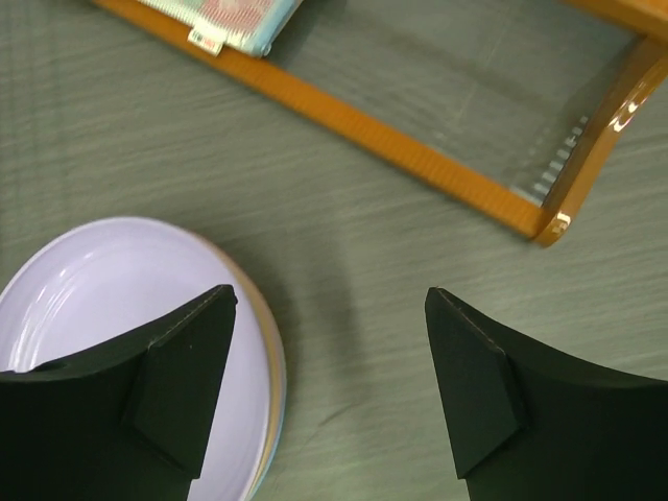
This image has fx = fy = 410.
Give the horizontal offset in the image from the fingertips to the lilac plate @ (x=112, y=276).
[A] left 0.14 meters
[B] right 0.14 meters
A
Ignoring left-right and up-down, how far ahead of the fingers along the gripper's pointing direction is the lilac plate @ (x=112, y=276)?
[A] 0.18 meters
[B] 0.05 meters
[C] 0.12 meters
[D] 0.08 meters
D
